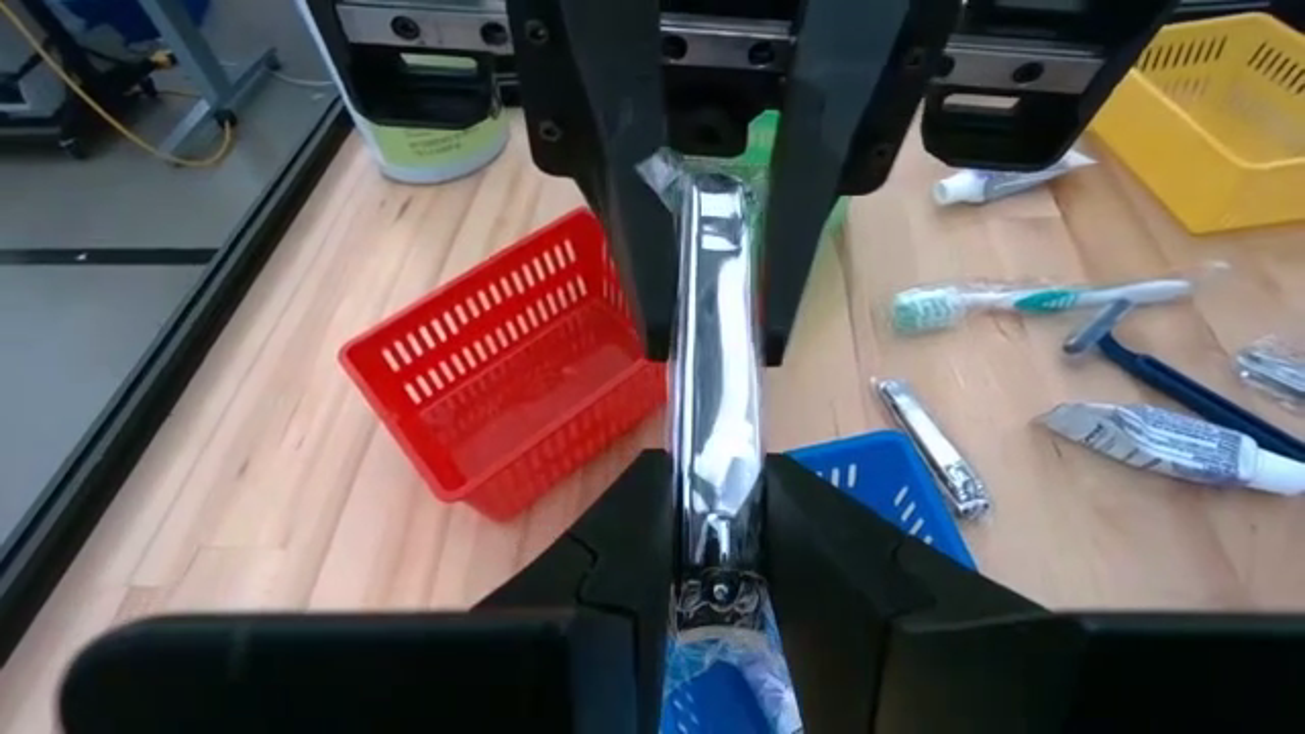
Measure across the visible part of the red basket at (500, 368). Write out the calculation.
Actual size ~ 11.5 cm
Opposite edges: (459, 275), (575, 469)
Apparent size = sqrt((575 - 459)**2 + (469 - 275)**2) = 226 px
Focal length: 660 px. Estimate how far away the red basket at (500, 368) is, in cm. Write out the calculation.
Depth = focal length * actual size / apparent size = 660 * 11.5 / 226 = 33.6 cm
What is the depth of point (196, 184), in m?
2.14
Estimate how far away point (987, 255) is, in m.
0.39
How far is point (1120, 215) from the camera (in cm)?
40.4
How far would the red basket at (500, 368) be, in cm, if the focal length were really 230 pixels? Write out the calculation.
Depth = focal length * actual size / apparent size = 230 * 11.5 / 226 = 11.7 cm
